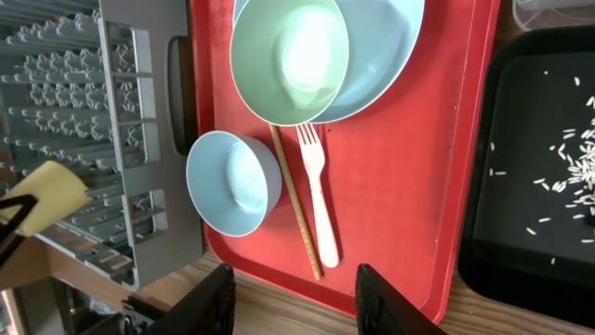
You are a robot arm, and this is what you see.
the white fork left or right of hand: right
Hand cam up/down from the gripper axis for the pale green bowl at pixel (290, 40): up
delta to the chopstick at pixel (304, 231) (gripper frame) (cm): right 1, then down 13, then forward 21
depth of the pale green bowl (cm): 30
